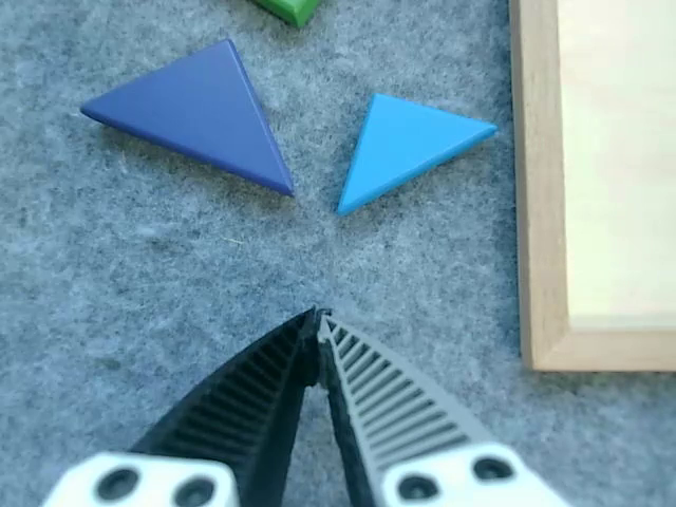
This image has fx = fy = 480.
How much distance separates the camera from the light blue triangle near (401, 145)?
12.6 cm.
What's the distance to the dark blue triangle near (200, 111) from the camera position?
13.0 cm.
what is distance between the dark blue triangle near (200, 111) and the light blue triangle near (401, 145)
5.5 cm.
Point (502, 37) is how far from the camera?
13.5 cm.
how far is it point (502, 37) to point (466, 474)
11.7 cm.
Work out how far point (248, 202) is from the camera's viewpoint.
13.7 cm.
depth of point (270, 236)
13.6 cm.
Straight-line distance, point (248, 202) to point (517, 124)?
7.7 cm.
